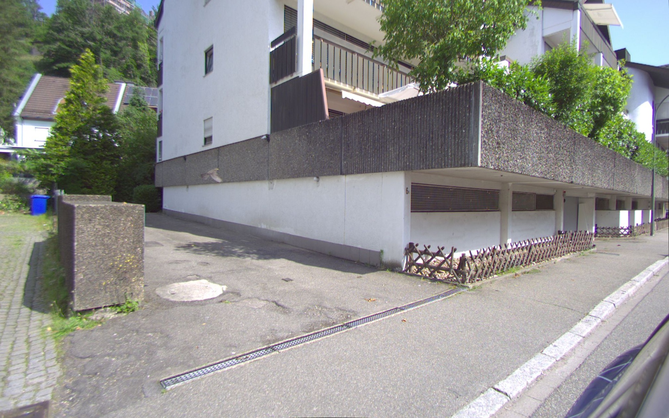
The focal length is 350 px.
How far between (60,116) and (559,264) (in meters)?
24.1

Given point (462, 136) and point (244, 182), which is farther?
point (244, 182)

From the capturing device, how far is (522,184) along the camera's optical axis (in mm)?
11045

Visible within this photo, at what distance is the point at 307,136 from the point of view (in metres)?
8.91

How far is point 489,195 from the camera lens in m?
9.72

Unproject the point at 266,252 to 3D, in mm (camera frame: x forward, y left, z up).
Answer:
(8242, 1510, -1092)

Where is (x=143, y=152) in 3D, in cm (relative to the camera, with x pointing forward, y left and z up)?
(2434, 1314, 358)

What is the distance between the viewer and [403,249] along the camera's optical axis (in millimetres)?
6785

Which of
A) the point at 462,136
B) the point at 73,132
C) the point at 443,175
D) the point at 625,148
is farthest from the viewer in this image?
the point at 73,132

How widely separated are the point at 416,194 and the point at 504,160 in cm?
189

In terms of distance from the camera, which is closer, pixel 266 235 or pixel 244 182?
pixel 266 235

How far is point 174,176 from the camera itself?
17213 millimetres

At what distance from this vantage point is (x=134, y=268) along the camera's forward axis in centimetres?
615

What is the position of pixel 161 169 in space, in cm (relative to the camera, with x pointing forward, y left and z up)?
(1878, 914, 185)

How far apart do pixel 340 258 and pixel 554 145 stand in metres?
5.40

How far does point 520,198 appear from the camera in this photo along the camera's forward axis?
11.2 m

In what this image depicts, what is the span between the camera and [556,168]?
25.9 ft

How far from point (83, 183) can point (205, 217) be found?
10659mm

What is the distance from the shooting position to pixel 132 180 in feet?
76.0

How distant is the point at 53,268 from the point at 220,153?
30.0 ft

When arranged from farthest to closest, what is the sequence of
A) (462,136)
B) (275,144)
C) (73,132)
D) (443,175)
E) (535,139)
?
(73,132) → (275,144) → (443,175) → (535,139) → (462,136)

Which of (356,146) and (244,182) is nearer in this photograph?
(356,146)

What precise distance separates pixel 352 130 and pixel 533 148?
372 cm
